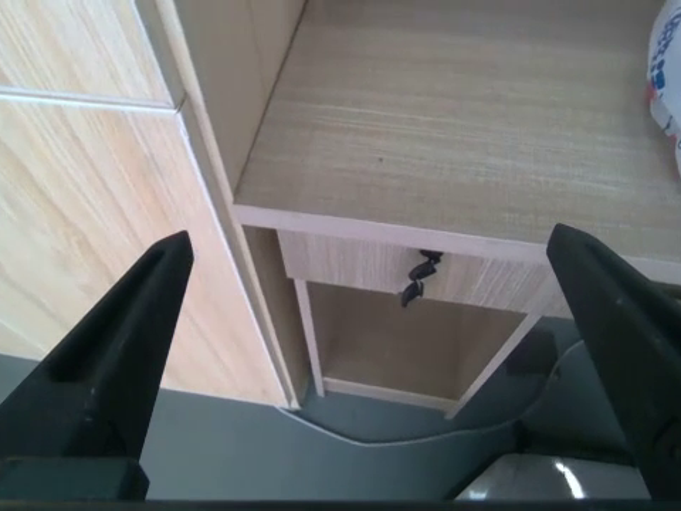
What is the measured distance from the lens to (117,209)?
39.9 centimetres

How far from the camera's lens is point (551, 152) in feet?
1.403

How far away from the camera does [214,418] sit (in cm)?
99.2

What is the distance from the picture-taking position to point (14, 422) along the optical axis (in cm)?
7.2

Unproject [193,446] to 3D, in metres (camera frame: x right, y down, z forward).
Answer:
(-0.311, 0.405, 0.961)

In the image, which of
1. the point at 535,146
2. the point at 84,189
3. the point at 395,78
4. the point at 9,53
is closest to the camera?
the point at 9,53

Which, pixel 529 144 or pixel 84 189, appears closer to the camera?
pixel 84 189

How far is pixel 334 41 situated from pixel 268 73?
0.104 metres

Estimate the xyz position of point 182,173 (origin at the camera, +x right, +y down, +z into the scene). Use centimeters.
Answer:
(-12.0, -6.1, 34.8)

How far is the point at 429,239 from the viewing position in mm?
387

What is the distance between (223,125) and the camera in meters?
0.352

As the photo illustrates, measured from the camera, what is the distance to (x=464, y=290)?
48.3 centimetres

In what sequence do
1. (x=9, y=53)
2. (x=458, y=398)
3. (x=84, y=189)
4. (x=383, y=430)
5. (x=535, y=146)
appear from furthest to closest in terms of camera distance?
(x=383, y=430), (x=458, y=398), (x=535, y=146), (x=84, y=189), (x=9, y=53)

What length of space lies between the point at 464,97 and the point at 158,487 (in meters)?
0.925

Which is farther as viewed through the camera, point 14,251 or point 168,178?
point 14,251

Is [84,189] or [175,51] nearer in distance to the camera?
[175,51]

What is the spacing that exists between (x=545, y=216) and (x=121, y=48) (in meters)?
0.332

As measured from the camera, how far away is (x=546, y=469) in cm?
94.2

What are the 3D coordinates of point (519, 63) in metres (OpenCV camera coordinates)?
(0.188, -0.202, 0.495)

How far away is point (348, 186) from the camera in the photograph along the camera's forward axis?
404 mm

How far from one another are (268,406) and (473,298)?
2.155 feet

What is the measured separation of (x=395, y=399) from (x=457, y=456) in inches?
6.62

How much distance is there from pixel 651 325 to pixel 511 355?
1.053 m
